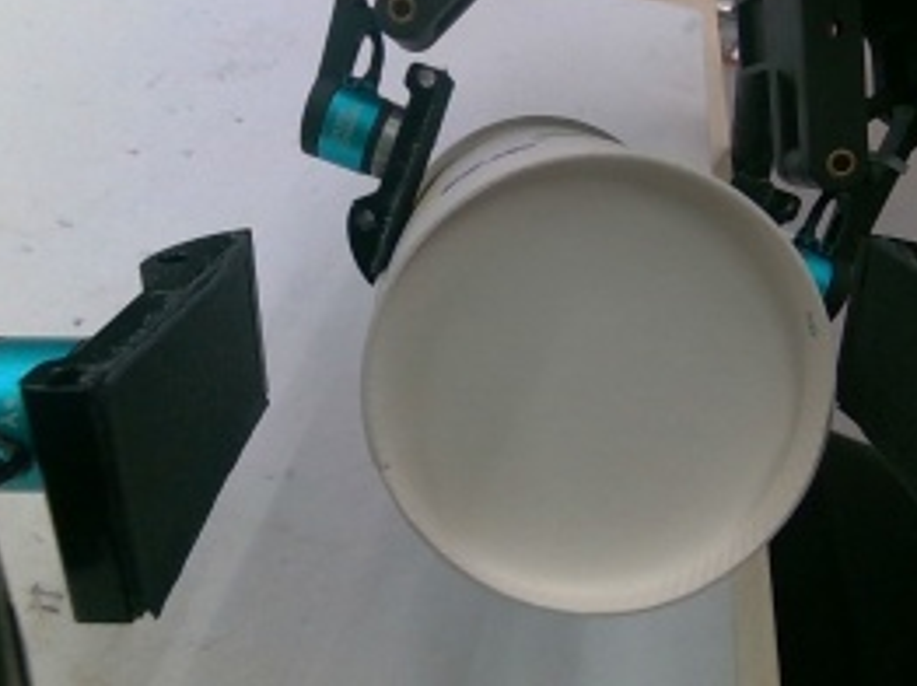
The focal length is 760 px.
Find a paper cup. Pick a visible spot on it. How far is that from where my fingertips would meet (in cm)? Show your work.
Where the fingertips would meet: at (548, 315), depth: about 11.4 cm
Paper cup: at (600, 348), depth: about 7.8 cm
Forward = object depth - fingertip depth = 7.8 - 11.4 = -3.6 cm
Right of the fingertips: about 0.2 cm
Down from the fingertips: about 0.1 cm
Distance = sqrt(forward^2 + right^2 + down^2) = sqrt((-3.6)^2 + 0.2^2 + 0.1^2) = 3.6 cm
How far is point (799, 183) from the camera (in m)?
0.141
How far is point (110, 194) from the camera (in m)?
0.269
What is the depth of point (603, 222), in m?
0.077
